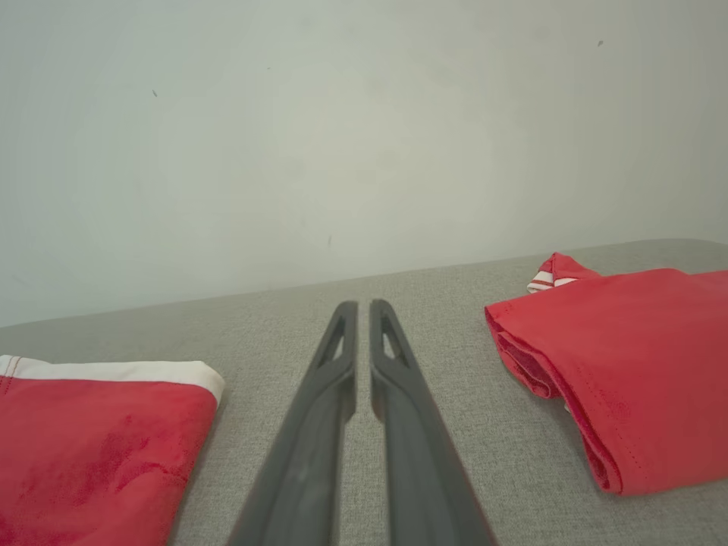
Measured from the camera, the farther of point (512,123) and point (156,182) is point (156,182).
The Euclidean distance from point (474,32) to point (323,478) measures 53.8 centimetres.
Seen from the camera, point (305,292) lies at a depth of 42.8 centimetres.
